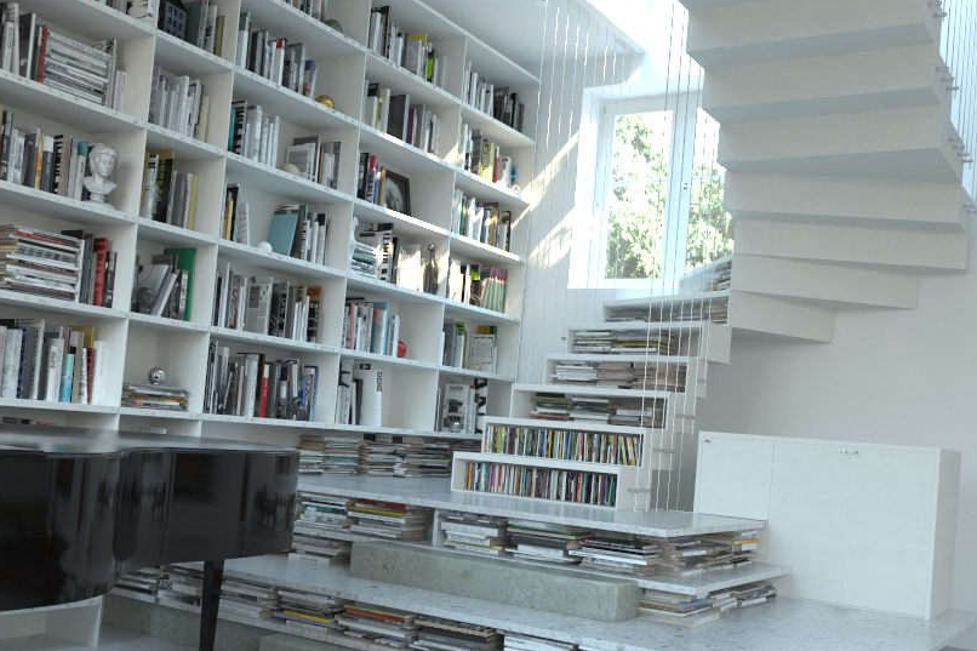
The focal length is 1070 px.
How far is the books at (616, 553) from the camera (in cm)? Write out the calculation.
Edges: (575, 551), (658, 556)
Physical size ≈ 29.5 cm
Size in pixels = sqrt((658 - 575)^2 + (556 - 551)^2) = 83 px
Distance from the camera = focal length * physical size / size in pixels = 1070 * 29.5 / 83 = 380.3 cm
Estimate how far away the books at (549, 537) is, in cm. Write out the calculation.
Edges: (510, 538), (578, 538)
Physical size ≈ 25.0 cm
Size in pixels = 578 - 510 = 68 px
Distance from the camera = focal length * physical size / size in pixels = 1070 * 25.0 / 68 = 393.4 cm
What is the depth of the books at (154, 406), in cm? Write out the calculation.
Edges: (122, 407), (187, 407)
Physical size ≈ 26.3 cm
Size in pixels = 187 - 122 = 65 px
Distance from the camera = focal length * physical size / size in pixels = 1070 * 26.3 / 65 = 432.9 cm
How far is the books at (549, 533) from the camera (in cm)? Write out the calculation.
Edges: (507, 531), (591, 534)
Physical size ≈ 30.9 cm
Size in pixels = sqrt((591 - 507)^2 + (534 - 531)^2) = 84 px
Distance from the camera = focal length * physical size / size in pixels = 1070 * 30.9 / 84 = 393.6 cm
